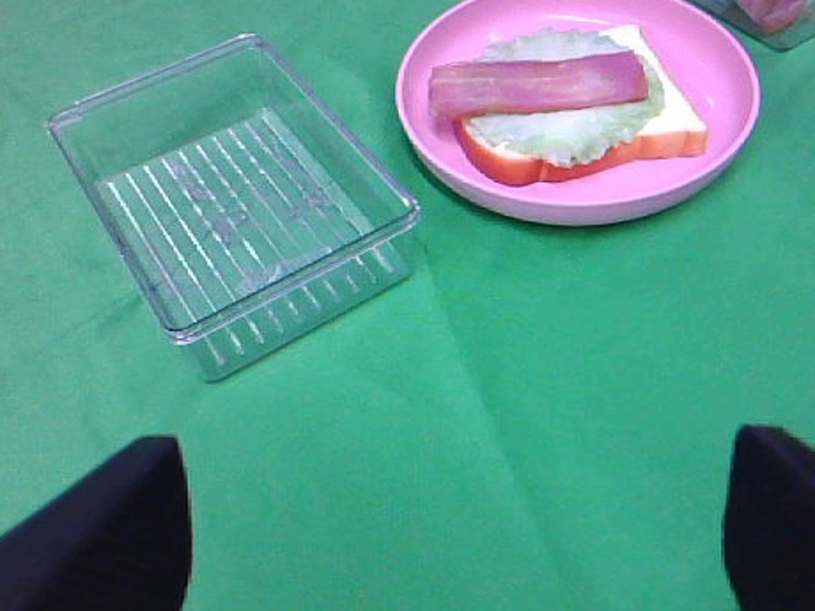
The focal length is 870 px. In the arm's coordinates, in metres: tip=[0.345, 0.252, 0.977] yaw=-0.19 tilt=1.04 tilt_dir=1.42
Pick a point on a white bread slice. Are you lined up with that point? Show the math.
White bread slice: pixel (675, 131)
Where the gripper would land if lowered vertically: below the picture
Error right in the picture ≈ 0.119 m
Error up in the picture ≈ 0.315 m
Picture right, in the arm's axes = (cos(yaw), sin(yaw)) = (cos(-0.19), sin(-0.19)) = (0.982, -0.189)
Picture up, in the arm's axes = (-sin(yaw), cos(yaw)) = (0.189, 0.982)
Move = error right × picture right + error up × picture up = 0.119 × (0.982, -0.189) + 0.315 × (0.189, 0.982) = (0.176, 0.287) m
New position = tip + move = (0.345, 0.252) + (0.176, 0.287) = (0.521, 0.539) m
Distance to move = √(0.176² + 0.287²) = 0.337 m
Lined up (within 0.02 m)? 0.337 ≥ 0.02, so no
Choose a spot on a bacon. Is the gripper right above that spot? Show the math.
Bacon: pixel (466, 89)
Where the gripper would land if lowered vertically: below the picture
Error right in the picture ≈ 0.000 m
Error up in the picture ≈ 0.342 m
Picture right, in the arm's axes = (cos(yaw), sin(yaw)) = (cos(-0.19), sin(-0.19)) = (0.982, -0.189)
Picture up, in the arm's axes = (-sin(yaw), cos(yaw)) = (0.189, 0.982)
Move = error right × picture right + error up × picture up = 0.000 × (0.982, -0.189) + 0.342 × (0.189, 0.982) = (0.065, 0.336) m
New position = tip + move = (0.345, 0.252) + (0.065, 0.336) = (0.410, 0.588) m
Distance to move = √(0.065² + 0.336²) = 0.342 m
Lined up (within 0.02 m)? 0.342 ≥ 0.02, so no
